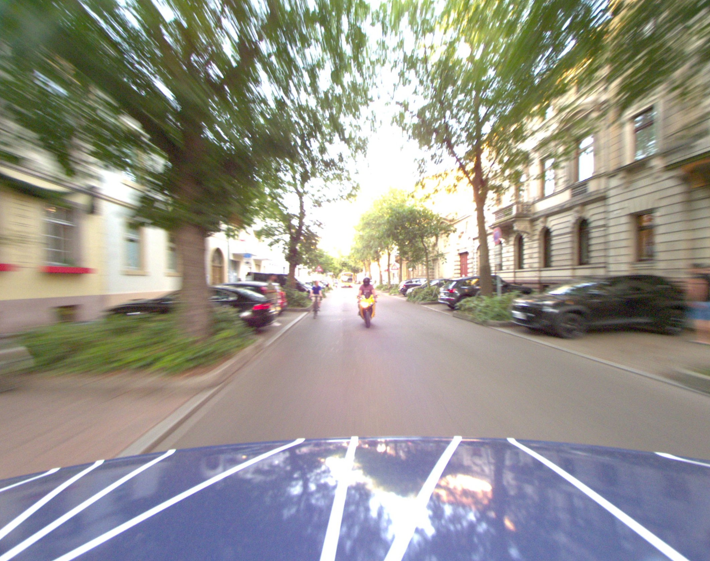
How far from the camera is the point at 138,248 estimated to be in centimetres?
1296

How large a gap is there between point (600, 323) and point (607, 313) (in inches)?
10.3

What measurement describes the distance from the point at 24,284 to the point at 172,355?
6.96 meters

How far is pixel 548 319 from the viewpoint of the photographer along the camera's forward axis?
24.4 feet

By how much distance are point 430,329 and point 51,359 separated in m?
9.08

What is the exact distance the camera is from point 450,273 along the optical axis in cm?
3181

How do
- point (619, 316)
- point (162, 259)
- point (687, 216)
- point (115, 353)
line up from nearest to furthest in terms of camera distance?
point (115, 353)
point (619, 316)
point (687, 216)
point (162, 259)

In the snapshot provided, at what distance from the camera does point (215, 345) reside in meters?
5.51

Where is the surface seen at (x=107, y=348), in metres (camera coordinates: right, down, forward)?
(-3.97, 1.10, 4.88)

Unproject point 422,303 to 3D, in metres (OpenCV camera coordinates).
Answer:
(4.16, 1.42, 18.60)

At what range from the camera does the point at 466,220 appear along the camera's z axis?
27.5 meters

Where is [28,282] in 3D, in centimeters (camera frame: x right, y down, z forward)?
(-887, 7, 829)

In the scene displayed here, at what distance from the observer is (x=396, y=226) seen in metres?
20.2

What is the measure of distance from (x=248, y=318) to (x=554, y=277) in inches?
618

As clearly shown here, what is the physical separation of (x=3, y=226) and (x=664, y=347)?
16282 millimetres

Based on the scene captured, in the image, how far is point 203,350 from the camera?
5.23m

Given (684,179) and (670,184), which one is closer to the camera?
(684,179)

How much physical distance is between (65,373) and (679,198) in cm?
1634

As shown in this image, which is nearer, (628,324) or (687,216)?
(628,324)

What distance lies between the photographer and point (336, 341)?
27.8ft

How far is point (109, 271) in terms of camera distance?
11152 mm

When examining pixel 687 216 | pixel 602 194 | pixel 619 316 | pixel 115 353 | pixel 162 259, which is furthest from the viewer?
pixel 162 259

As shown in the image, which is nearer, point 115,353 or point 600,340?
point 115,353
